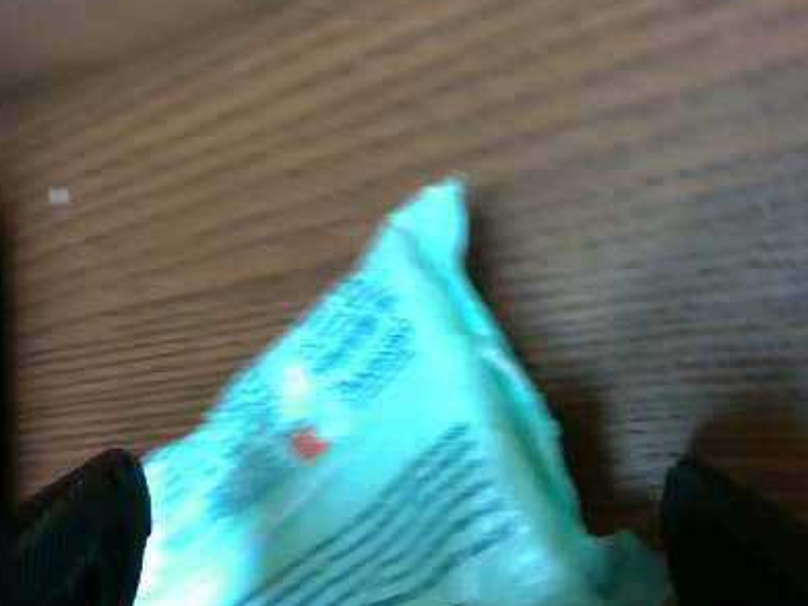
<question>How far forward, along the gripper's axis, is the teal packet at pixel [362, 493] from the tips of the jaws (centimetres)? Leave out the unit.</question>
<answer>1.1</answer>
